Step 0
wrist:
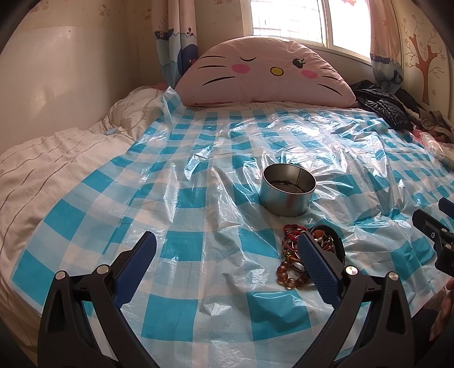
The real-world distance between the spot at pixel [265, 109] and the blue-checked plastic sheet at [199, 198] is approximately 68.1 cm.
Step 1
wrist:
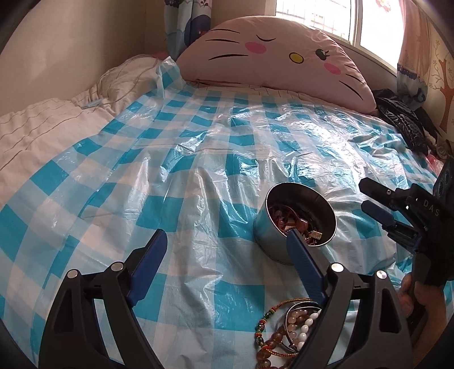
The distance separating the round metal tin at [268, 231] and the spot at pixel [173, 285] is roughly 11.7 cm.
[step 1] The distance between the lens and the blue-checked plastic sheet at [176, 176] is 27.2 cm.
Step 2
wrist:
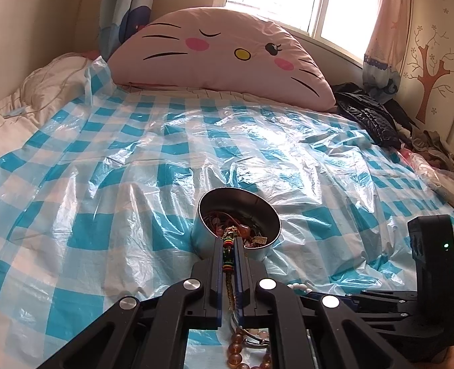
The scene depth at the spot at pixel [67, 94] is 43.0 cm.
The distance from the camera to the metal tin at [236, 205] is 27.2 cm.
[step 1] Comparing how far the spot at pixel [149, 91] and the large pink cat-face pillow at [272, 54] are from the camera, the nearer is the spot at pixel [149, 91].
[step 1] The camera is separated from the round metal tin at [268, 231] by 18.2 cm.
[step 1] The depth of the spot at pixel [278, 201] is 22.8 cm.
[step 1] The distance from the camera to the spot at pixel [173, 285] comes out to 15.3 cm.
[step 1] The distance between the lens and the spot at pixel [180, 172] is 27.7 cm.
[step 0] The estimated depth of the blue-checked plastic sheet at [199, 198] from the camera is 32.3 cm.
